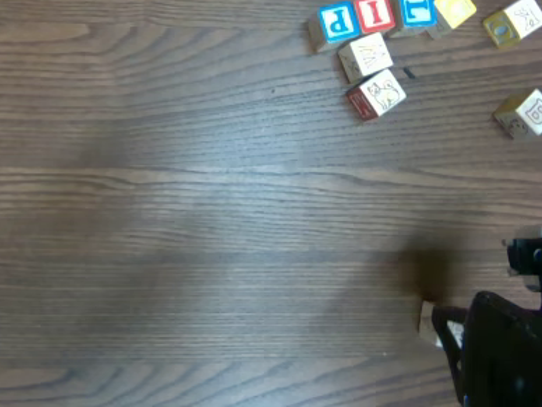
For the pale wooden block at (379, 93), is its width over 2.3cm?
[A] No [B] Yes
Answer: [B] Yes
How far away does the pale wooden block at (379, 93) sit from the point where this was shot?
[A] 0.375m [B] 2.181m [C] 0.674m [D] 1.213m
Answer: [A] 0.375m
